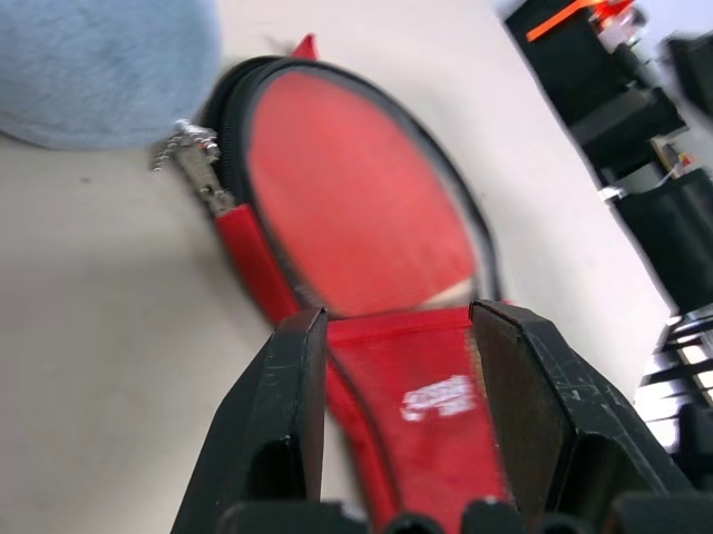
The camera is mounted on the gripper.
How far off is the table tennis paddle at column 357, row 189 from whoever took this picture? 23 centimetres
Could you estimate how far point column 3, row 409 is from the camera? 11 centimetres
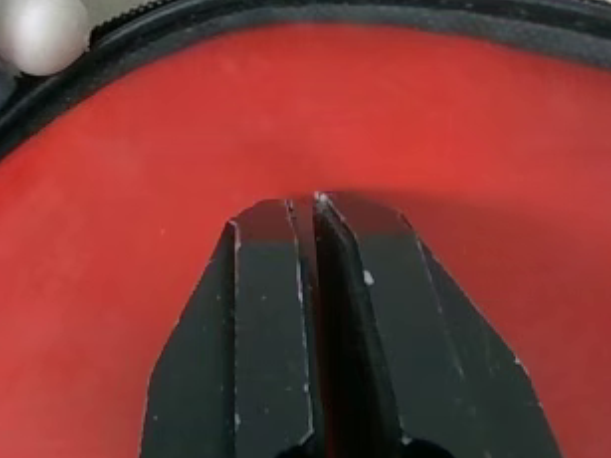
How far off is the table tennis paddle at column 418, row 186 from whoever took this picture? 11 centimetres
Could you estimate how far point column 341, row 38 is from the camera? 12 centimetres
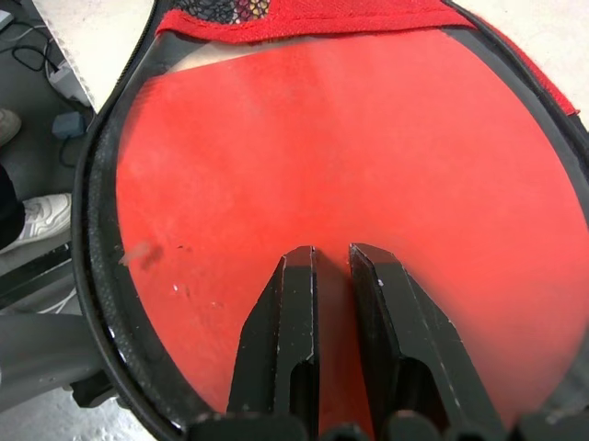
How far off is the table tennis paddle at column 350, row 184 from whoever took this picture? 12 centimetres
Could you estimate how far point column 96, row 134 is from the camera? 12 centimetres
